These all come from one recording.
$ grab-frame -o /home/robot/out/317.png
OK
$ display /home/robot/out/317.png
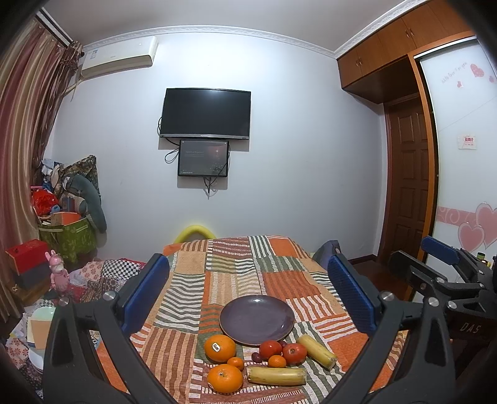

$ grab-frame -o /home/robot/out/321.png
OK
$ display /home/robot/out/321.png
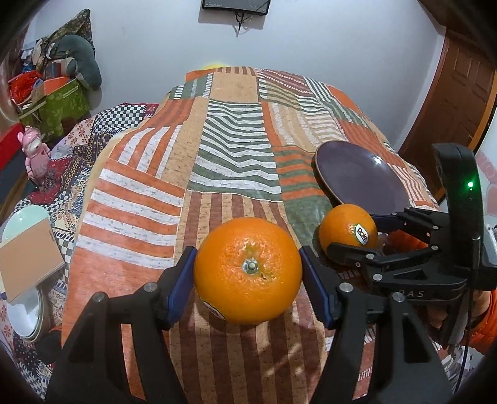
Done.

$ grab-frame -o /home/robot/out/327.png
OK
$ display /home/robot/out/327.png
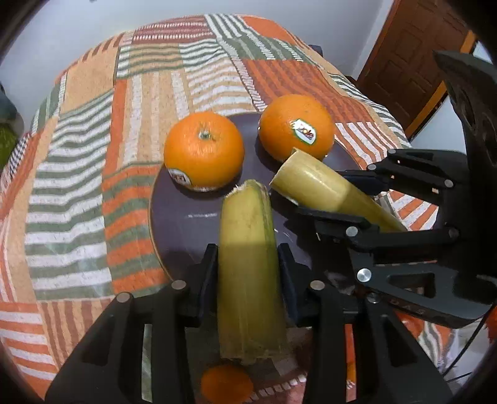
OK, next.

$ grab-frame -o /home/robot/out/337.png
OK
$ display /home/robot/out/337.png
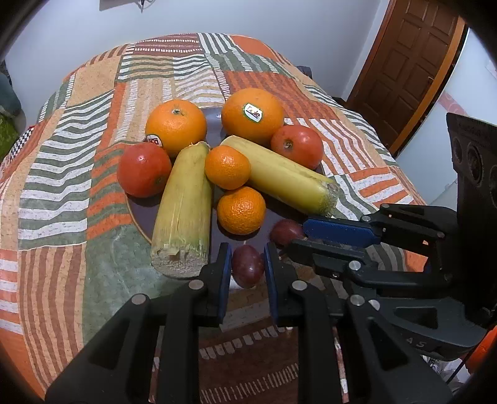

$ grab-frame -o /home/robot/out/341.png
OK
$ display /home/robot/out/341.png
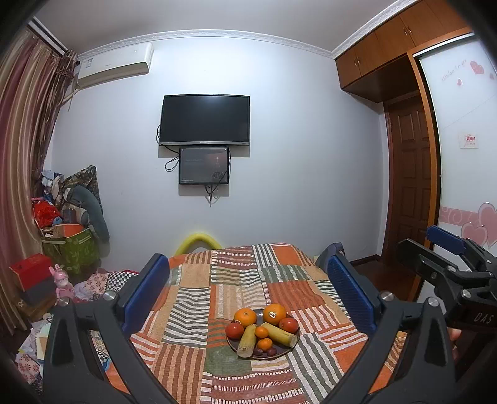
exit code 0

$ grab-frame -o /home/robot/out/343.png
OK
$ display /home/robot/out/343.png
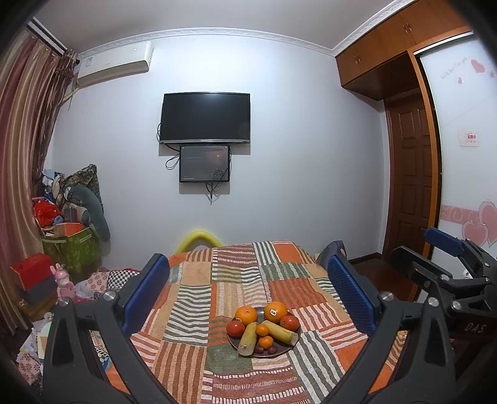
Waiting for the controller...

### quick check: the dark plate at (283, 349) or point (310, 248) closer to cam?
the dark plate at (283, 349)

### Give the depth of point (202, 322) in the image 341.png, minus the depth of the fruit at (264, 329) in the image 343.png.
0.09 meters

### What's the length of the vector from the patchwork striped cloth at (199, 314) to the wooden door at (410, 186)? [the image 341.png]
2.24 meters

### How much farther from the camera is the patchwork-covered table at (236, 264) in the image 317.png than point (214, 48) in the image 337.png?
0.38 meters

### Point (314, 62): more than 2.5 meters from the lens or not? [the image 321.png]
no

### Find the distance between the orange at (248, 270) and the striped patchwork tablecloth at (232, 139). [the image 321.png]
0.27 meters

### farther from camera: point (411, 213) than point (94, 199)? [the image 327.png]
yes

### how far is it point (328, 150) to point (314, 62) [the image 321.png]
1.25 meters

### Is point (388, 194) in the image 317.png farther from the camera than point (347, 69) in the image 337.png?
yes

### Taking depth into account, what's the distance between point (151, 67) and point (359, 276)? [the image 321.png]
1.45 meters

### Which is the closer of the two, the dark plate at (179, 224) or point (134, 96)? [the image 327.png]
the dark plate at (179, 224)

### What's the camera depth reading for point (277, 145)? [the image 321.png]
0.32 meters

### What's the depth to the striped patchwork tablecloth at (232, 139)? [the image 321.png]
0.32 meters

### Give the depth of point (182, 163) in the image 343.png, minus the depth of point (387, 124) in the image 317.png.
-0.37 meters

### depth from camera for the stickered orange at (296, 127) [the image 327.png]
0.13 meters

